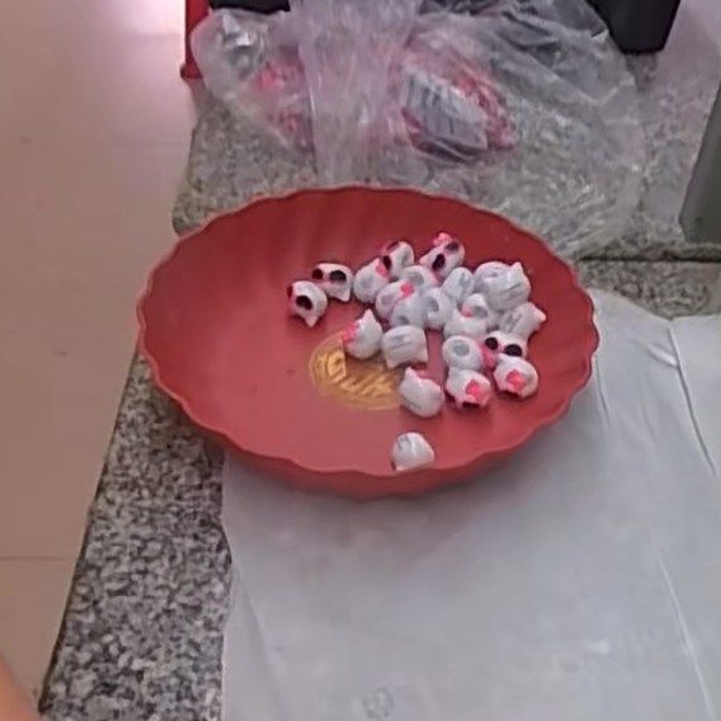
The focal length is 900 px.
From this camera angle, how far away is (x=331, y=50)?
64.4 cm

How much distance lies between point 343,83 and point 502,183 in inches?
5.26

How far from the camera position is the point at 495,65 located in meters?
0.676

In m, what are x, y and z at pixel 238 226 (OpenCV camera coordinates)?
(-0.075, -0.082, 0.566)

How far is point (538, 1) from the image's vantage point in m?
0.724

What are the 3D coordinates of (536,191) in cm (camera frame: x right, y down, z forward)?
(13.0, -12.3, 66.9)

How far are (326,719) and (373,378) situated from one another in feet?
0.699

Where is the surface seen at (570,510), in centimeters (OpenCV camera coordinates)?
(10.8, 7.7, 45.1)

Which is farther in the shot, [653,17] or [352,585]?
[653,17]

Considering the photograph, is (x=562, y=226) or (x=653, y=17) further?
(x=653, y=17)

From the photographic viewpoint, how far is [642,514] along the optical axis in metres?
0.451

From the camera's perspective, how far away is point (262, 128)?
701 millimetres

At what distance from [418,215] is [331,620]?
0.293 metres

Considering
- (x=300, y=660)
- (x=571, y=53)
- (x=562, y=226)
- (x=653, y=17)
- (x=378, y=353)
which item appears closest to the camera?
(x=300, y=660)

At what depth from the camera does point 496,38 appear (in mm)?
669

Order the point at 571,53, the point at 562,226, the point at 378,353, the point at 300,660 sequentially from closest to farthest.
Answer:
the point at 300,660
the point at 378,353
the point at 562,226
the point at 571,53

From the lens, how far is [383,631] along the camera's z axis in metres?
0.399

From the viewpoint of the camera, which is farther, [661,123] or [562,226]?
[661,123]

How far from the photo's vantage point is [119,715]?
1.203 feet

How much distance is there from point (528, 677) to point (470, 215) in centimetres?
31.7

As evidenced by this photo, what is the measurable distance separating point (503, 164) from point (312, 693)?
436mm

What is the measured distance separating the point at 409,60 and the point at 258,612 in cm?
43.7

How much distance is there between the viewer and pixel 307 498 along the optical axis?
0.453 m
